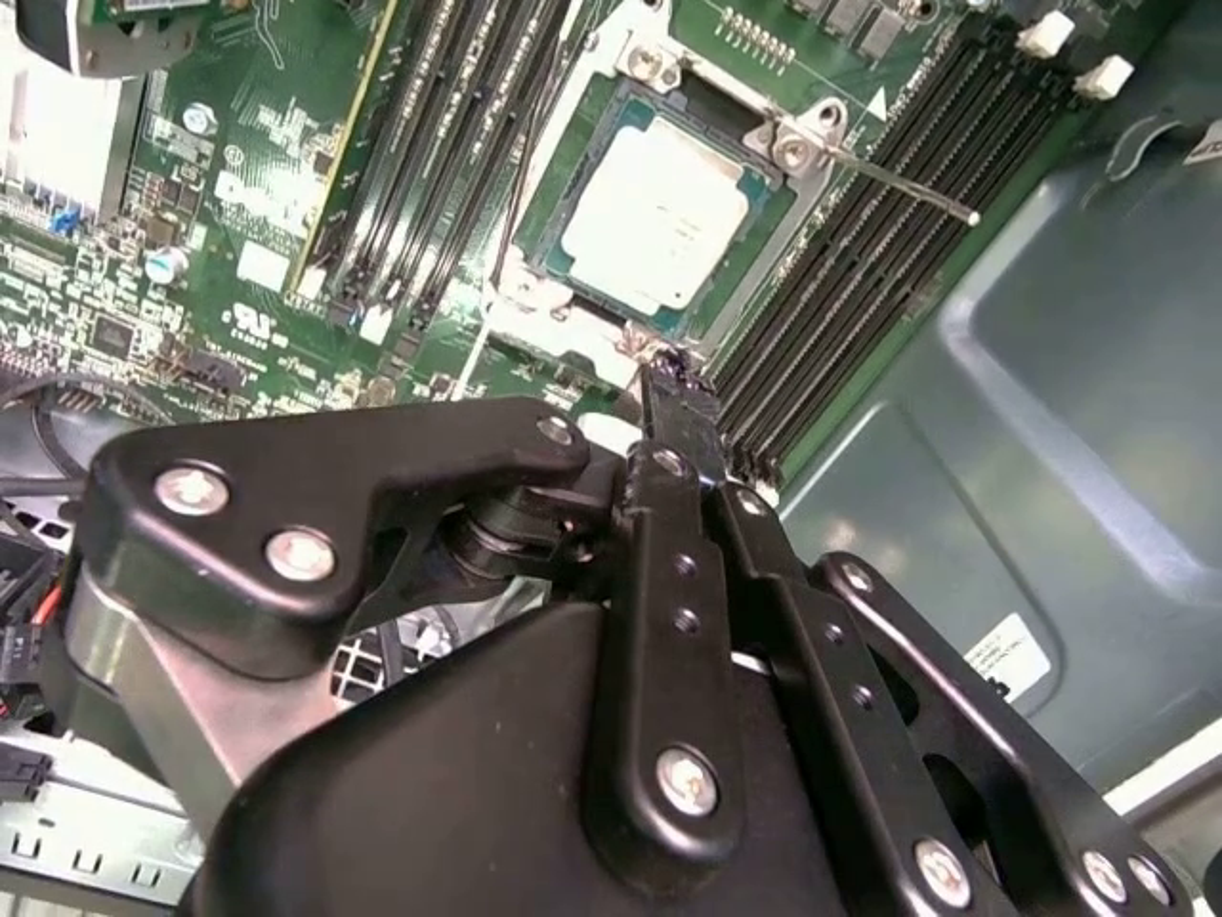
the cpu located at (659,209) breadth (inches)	1.7
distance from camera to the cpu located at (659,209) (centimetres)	20.8
